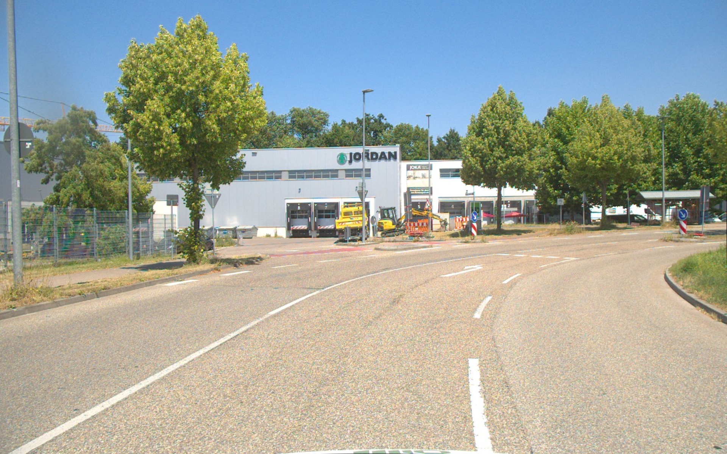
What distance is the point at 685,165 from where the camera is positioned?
5314 centimetres

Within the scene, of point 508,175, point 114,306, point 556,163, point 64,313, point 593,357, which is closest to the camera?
point 593,357

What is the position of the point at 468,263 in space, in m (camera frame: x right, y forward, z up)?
(3.48, 21.50, -1.35)

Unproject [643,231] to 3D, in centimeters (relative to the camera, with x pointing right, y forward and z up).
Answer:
(1830, 4087, -54)

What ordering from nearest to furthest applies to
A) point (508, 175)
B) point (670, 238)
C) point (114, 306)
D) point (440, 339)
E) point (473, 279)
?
point (440, 339), point (114, 306), point (473, 279), point (670, 238), point (508, 175)

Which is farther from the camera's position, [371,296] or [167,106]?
[167,106]

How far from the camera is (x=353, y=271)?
18.4m

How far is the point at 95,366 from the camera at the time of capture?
6413mm

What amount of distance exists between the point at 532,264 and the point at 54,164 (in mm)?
31375

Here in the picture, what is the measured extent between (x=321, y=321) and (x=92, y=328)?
10.7 ft

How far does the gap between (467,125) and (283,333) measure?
130 feet

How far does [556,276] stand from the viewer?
16.8 meters

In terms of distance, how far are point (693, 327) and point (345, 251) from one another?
20755 mm

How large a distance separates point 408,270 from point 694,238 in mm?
22859

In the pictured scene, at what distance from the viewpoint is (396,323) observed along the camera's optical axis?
919 cm

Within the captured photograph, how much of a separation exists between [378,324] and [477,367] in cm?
293

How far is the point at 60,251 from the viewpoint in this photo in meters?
21.5

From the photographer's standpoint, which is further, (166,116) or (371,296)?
(166,116)

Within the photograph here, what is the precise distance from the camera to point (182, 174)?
21140mm

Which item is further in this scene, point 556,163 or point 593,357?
point 556,163

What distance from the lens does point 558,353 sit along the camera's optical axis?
7.16 m

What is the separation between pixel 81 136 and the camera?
126 ft

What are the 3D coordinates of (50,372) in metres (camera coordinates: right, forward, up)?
(-3.24, 6.21, -1.44)
